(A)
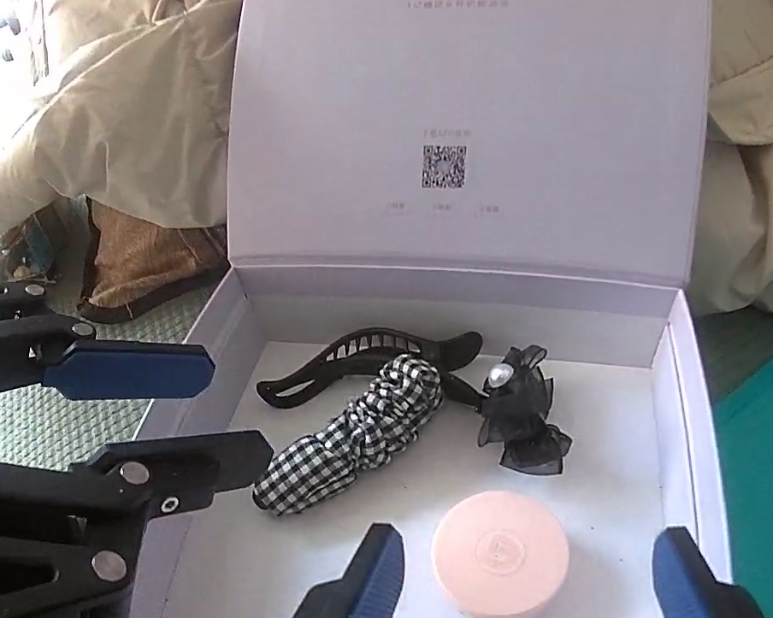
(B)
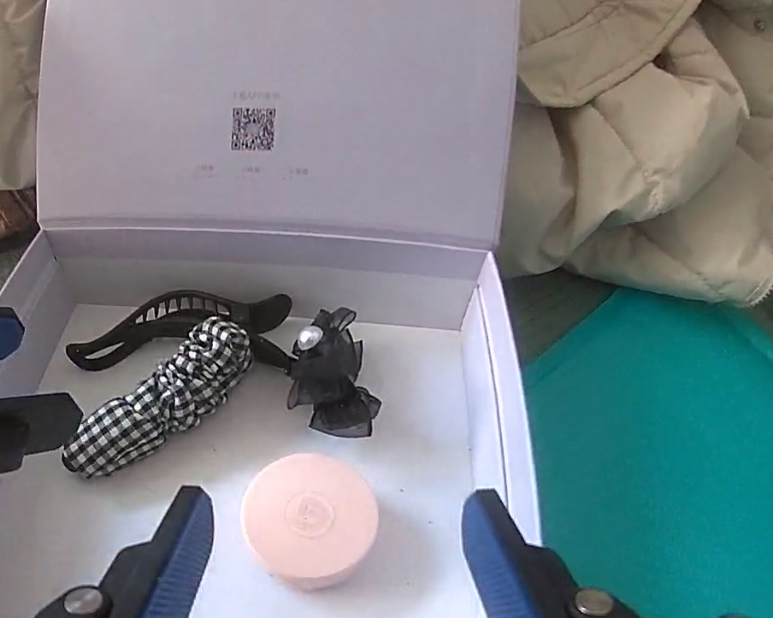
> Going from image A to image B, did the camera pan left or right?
Right
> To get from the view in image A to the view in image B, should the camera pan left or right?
Right
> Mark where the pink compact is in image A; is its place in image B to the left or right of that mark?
Left
